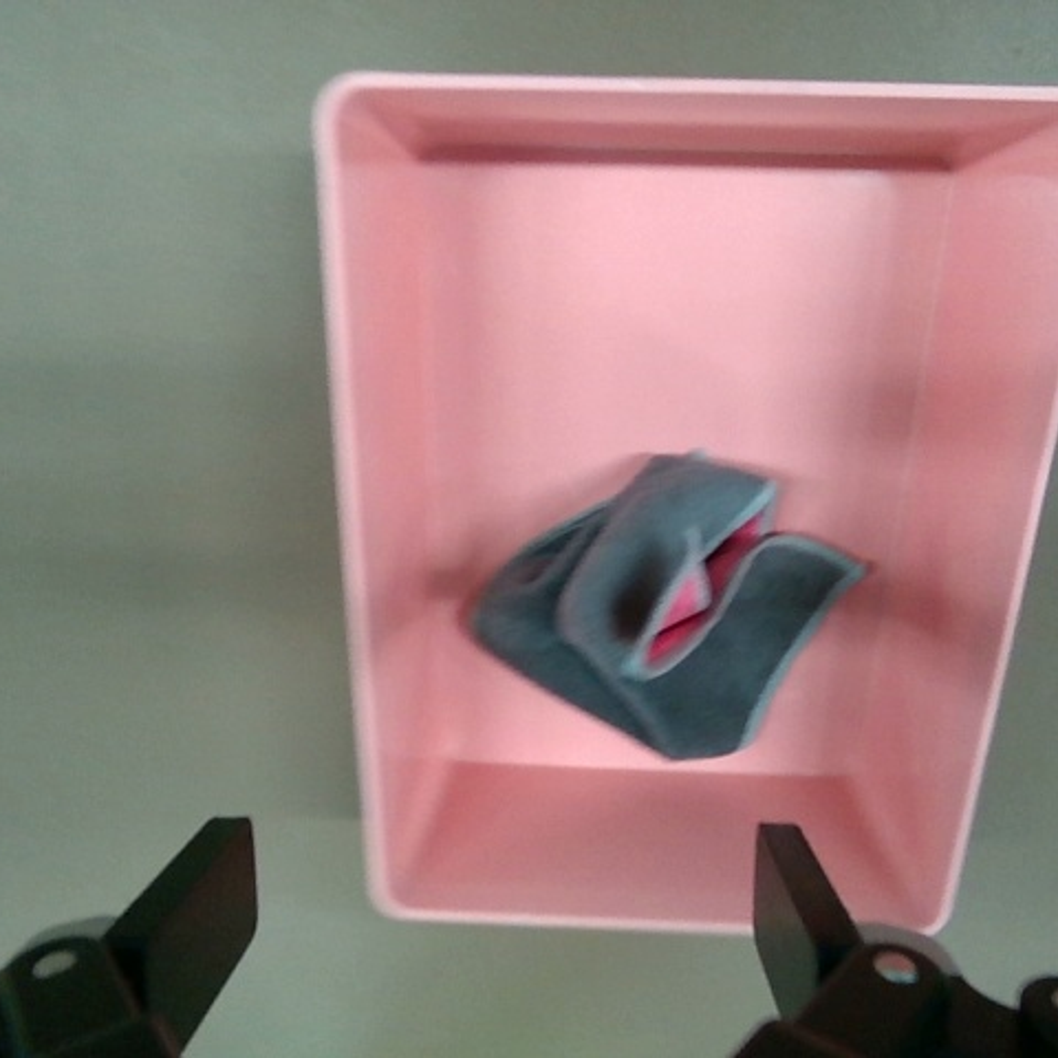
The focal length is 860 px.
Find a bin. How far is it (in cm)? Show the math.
Position in the image: (355, 554)
Edges: (703, 931), (720, 83)
Size in pixels = √((720 − 703)² + (931 − 83)²) = 848 px
Actual size ≈ 31.9 cm
Depth = focal length × actual size / size in pixels = 860 × 31.9 / 848 = 32.4 cm
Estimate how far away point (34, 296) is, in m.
0.376
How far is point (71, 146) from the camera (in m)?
0.355
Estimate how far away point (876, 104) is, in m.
0.272
